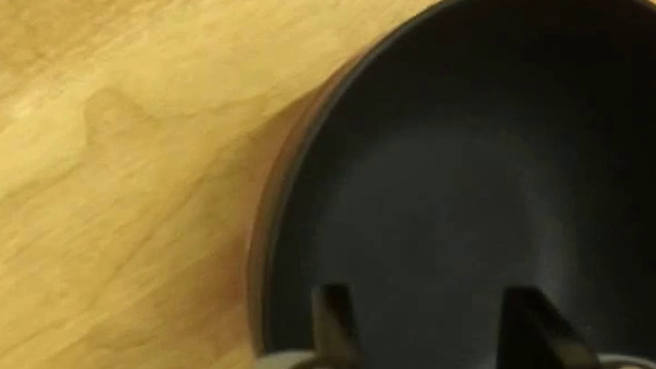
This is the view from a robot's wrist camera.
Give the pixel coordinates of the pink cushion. The camera can't see the pink cushion from here.
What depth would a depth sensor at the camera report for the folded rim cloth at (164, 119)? The camera can't see the folded rim cloth from here.
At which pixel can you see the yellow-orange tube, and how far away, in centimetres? I'd need a view that shows the yellow-orange tube, and this one doesn't.
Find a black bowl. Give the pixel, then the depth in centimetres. (444, 192), 28.4 cm
